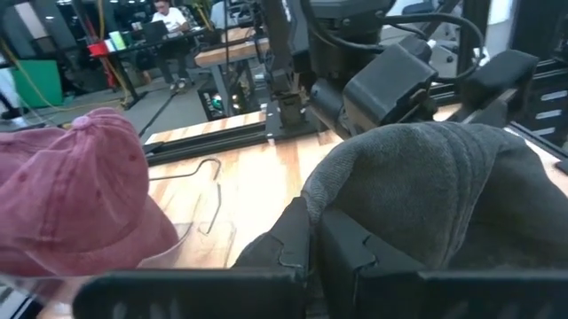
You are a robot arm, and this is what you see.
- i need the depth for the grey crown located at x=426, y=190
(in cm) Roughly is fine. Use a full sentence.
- From the viewpoint of this photo, the grey crown located at x=426, y=190 is 11 centimeters away.
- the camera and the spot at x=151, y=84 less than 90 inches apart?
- No.
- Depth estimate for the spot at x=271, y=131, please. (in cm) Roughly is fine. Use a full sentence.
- The depth of the spot at x=271, y=131 is 62 centimeters.
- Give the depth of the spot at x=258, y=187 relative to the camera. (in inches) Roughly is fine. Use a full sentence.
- In camera coordinates, the spot at x=258, y=187 has a depth of 20 inches.
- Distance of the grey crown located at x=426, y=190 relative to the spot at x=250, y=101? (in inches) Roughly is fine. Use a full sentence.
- The Euclidean distance from the spot at x=250, y=101 to the grey crown located at x=426, y=190 measures 101 inches.
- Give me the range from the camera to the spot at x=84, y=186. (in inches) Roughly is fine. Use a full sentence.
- Measured from the camera, the spot at x=84, y=186 is 10 inches away.
